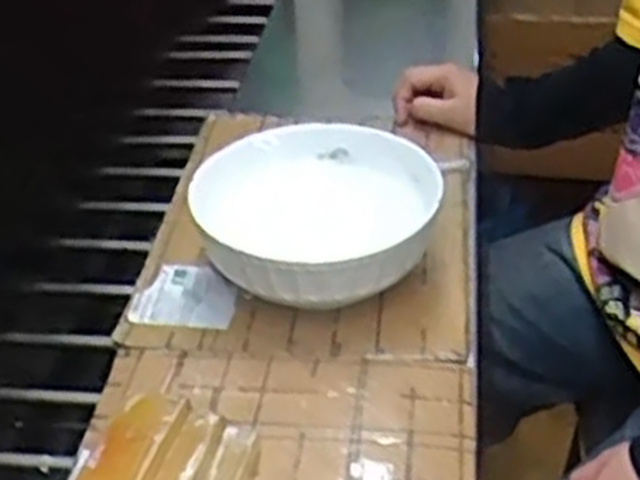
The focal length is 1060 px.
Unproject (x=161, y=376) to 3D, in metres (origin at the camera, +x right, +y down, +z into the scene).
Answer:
(-0.103, 0.089, 0.688)

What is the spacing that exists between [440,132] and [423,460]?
41.8cm

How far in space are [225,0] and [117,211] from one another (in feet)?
1.524

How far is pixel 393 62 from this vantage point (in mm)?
1339

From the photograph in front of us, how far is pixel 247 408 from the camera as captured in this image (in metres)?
0.658

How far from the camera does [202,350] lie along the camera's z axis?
0.717 metres

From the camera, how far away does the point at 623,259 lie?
0.813 metres

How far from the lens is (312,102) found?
55.70 inches

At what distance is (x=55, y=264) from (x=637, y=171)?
1.635ft

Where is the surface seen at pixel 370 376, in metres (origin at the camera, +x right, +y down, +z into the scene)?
(0.033, 0.087, 0.678)

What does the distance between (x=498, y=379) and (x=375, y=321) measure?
298mm

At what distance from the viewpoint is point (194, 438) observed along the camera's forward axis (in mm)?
602

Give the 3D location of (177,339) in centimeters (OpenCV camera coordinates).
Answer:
(-9.8, 6.8, 72.4)

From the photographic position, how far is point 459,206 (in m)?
0.863

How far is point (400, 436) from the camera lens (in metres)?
0.630

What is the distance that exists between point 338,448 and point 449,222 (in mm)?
267

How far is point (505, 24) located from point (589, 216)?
28.12 inches

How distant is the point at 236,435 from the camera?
2.025 feet
